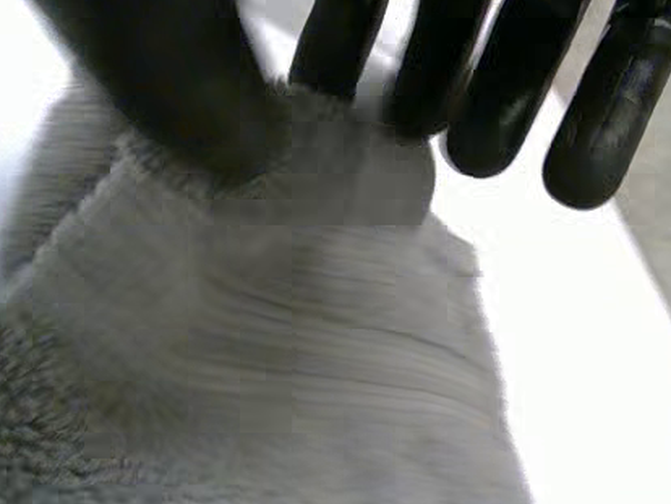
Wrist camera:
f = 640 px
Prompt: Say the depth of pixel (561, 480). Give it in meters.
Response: That's 0.329 m.

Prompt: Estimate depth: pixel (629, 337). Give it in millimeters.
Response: Depth: 499 mm.

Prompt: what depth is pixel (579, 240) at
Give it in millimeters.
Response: The camera is 537 mm from pixel (579, 240).

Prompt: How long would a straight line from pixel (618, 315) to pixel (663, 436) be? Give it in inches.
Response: The distance is about 4.0 in.

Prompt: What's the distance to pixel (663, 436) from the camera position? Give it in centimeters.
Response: Roughly 44.3 cm from the viewpoint.

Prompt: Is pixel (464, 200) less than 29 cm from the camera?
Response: No

